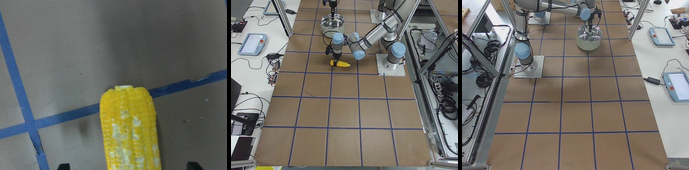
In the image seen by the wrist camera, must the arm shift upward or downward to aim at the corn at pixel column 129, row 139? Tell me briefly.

I'd say up.

